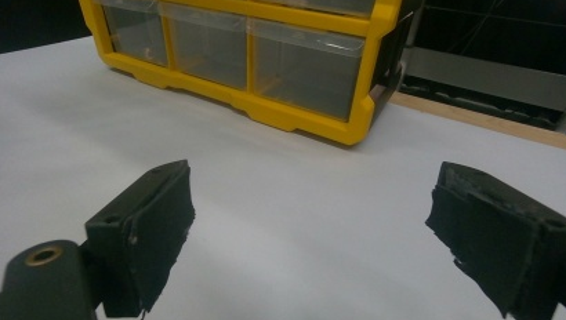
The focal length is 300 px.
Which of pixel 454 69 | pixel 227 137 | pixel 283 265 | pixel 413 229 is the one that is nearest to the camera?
pixel 283 265

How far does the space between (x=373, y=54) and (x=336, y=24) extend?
0.131 ft

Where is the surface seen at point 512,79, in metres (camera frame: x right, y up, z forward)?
(1.125, 0.396, 1.464)

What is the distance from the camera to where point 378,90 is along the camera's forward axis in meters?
0.302

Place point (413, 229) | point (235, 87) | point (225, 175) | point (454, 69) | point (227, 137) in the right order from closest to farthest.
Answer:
1. point (413, 229)
2. point (225, 175)
3. point (227, 137)
4. point (235, 87)
5. point (454, 69)

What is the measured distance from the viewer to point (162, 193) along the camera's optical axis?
76 millimetres

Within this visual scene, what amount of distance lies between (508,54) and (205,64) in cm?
163.1

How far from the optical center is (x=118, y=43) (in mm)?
417

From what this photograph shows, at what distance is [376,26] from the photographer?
0.232m

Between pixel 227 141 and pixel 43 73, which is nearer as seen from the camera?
pixel 227 141

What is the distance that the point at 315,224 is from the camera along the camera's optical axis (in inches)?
8.70

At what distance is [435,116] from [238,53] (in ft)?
0.826

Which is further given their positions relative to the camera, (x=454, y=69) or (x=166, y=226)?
(x=454, y=69)

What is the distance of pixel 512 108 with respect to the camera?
153.7 centimetres

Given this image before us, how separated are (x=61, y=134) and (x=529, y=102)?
1875 millimetres

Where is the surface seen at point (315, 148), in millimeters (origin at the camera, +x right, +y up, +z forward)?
(33, 12, 303)

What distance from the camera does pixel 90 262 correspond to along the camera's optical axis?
0.064 metres

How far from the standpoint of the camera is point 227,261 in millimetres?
192

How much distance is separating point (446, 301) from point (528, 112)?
1.779 m

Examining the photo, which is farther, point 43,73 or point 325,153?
point 43,73

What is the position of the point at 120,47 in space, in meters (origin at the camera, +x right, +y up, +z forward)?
(-0.228, 0.158, 0.418)

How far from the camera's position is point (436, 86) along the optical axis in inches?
66.07

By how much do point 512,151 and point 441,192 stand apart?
30.1 cm
